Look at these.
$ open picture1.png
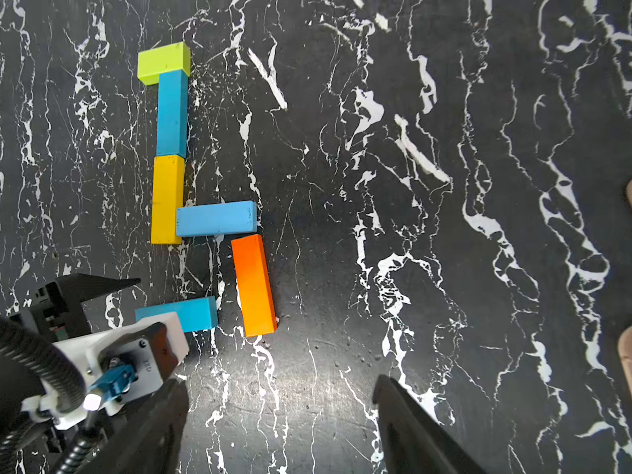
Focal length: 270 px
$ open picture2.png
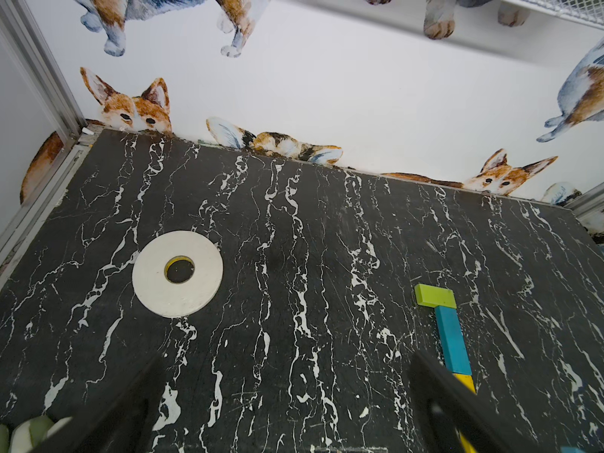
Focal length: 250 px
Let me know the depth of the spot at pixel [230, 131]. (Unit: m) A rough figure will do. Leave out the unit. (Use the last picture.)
0.51

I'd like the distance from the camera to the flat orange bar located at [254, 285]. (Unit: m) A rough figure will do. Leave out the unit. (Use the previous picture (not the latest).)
0.25

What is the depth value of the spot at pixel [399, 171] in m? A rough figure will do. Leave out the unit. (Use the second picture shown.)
0.60

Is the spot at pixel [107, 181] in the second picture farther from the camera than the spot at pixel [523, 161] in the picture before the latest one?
yes

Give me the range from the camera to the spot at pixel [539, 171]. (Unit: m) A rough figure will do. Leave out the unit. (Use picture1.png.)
0.24

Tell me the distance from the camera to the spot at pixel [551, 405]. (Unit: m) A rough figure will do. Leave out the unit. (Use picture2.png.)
0.39

